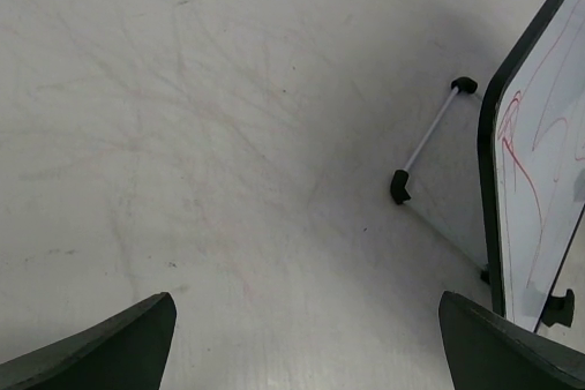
viewer distance to the whiteboard @ (547,117): 22.1 centimeters
the whiteboard @ (547,117) sideways correction: Right 11.8 centimeters
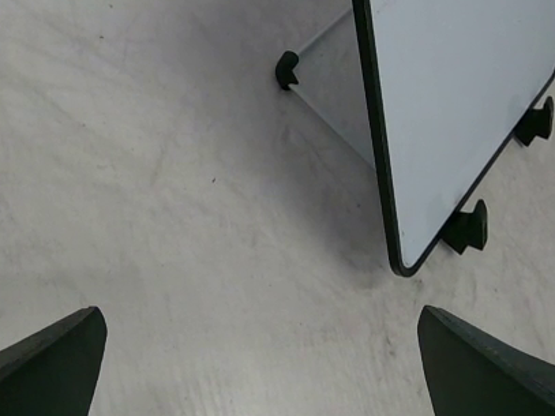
viewer distance to the whiteboard @ (458,0): 26.8 centimeters
the whiteboard @ (458,0) sideways correction: Right 9.9 centimeters
